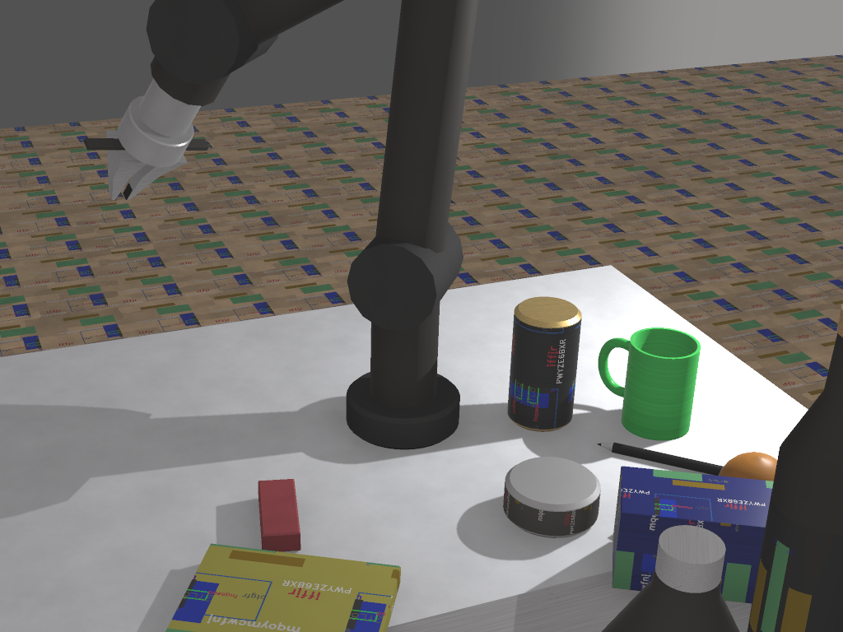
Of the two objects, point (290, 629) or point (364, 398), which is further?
point (364, 398)

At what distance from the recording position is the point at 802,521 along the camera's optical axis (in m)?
0.875

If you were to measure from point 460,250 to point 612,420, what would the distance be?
0.240 meters

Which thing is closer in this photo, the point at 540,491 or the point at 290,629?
the point at 290,629

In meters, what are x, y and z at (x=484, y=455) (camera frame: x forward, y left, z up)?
(1.233, -0.061, -0.135)

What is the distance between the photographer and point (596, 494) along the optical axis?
1118 mm

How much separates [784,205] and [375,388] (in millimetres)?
3560

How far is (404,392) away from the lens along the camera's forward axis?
1.234 meters

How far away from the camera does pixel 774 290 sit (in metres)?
3.847

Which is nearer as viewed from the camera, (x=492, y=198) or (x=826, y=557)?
(x=826, y=557)

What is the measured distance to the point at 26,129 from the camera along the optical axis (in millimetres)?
5038

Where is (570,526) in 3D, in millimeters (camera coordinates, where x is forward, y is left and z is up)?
(1106, -129, -182)

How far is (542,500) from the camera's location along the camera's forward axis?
43.44 inches

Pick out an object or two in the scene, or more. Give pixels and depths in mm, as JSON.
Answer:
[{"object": "mug", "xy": [655, 381], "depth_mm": 1241}, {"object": "can", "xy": [551, 497], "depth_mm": 1108}]

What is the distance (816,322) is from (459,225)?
121.1 centimetres

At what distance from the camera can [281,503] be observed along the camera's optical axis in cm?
111.6

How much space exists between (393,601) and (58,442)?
1.323 feet

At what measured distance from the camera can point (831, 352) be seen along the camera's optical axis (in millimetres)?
3486
